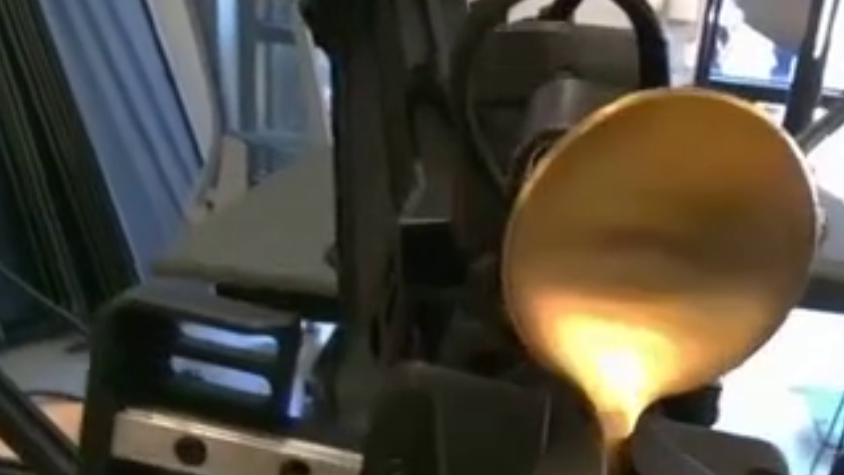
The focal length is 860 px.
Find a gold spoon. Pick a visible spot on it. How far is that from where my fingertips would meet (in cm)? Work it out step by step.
Where the fingertips would meet: pixel (632, 462), depth ≈ 10.9 cm
Gold spoon: pixel (665, 220), depth ≈ 10.5 cm
Forward = object depth - fingertip depth = 10.5 - 10.9 = -0.4 cm
Right of the fingertips ≈ 0.4 cm
Down from the fingertips ≈ -3.0 cm
Distance = √(forward² + right² + down²) = √((-0.4)² + 0.4² + (-3.0)²) = 3.1 cm
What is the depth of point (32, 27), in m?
2.512
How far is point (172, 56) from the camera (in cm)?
302.8
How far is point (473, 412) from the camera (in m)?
0.149
